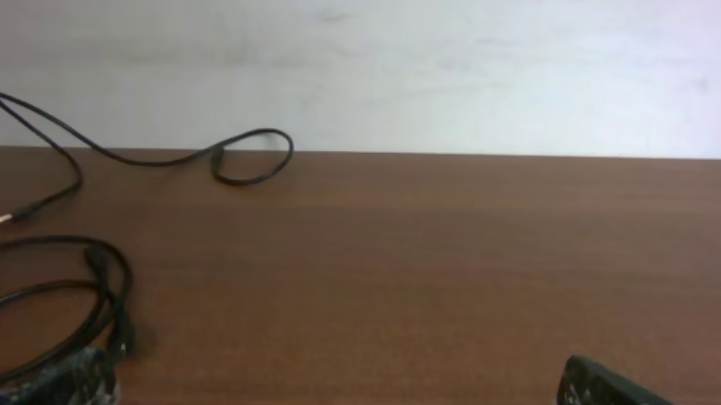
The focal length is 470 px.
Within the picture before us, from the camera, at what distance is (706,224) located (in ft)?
1.570

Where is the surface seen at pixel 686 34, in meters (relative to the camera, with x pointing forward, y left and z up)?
(0.552, -0.381, 0.196)

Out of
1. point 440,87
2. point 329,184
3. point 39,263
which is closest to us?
point 39,263

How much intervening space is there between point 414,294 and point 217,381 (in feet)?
0.543

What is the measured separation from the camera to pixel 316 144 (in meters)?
0.631

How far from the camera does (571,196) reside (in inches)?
20.78

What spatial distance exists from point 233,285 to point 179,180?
22.5 cm

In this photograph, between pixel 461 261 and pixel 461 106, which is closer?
pixel 461 261

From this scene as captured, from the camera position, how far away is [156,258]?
0.416 meters

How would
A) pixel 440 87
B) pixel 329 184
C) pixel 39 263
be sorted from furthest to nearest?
pixel 440 87 → pixel 329 184 → pixel 39 263

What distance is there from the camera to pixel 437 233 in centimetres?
46.0

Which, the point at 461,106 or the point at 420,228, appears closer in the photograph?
the point at 420,228

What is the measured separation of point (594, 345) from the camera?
33.2 cm

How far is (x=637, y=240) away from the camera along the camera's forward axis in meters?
0.451

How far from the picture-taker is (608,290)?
386 millimetres

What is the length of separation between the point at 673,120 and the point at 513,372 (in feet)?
1.543

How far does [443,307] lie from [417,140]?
30.7 centimetres

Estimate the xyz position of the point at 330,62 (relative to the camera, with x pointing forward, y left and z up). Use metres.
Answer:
(0.578, 0.038, 0.174)

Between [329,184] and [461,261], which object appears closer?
[461,261]

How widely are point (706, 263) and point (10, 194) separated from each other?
723mm

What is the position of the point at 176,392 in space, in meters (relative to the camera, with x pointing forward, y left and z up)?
(0.292, 0.119, -0.123)

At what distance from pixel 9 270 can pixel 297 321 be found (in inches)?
10.65

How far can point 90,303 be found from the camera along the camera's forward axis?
36.3 centimetres
